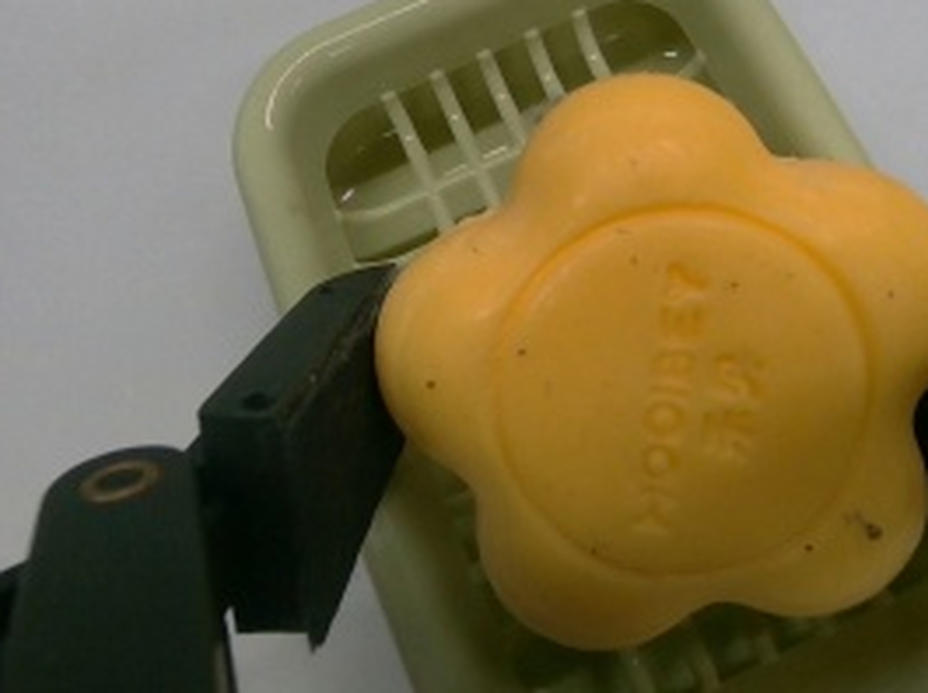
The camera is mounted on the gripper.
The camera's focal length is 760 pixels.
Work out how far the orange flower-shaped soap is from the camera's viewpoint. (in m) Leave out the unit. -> 0.068
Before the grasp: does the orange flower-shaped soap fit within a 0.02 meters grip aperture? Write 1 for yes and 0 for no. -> 0
